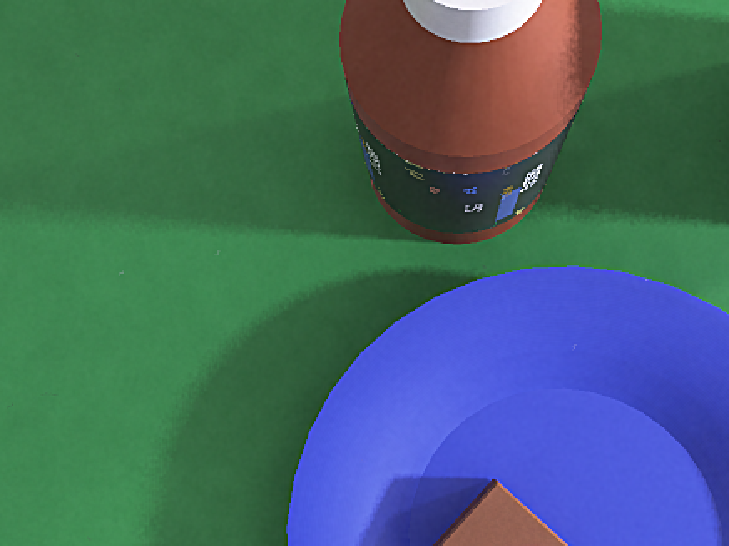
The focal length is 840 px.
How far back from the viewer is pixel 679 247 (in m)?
0.271

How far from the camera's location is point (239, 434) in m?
0.270

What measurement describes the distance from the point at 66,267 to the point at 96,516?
0.279ft

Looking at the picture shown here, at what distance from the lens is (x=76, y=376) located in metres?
0.278

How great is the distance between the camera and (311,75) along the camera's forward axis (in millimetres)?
292

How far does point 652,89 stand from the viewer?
0.281 meters

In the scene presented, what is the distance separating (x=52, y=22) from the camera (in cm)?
30.5

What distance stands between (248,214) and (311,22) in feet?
0.236

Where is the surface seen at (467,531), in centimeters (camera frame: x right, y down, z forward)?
(2.9, 7.4, 23.9)

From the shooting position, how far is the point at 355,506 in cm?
25.1

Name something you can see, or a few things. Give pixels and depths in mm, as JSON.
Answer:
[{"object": "bottle", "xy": [467, 64], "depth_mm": 176}, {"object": "plate", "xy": [616, 466], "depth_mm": 255}]

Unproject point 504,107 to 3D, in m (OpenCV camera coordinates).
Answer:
(0.030, -0.036, 0.184)

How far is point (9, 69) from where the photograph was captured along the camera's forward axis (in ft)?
0.993
